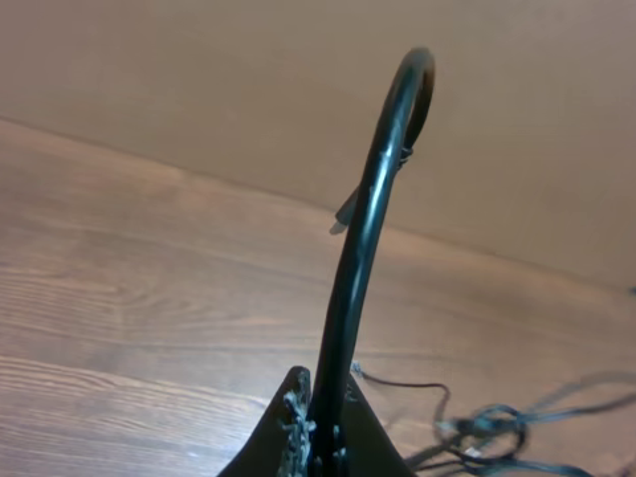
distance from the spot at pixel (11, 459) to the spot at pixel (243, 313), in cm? 32.1 centimeters
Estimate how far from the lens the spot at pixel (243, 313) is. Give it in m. 0.669 meters
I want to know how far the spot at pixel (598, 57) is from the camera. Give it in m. 0.569 meters
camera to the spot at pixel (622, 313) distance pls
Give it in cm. 96.1 centimeters
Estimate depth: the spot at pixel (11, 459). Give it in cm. 48.4 centimeters
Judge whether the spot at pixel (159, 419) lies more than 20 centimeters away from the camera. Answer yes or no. yes
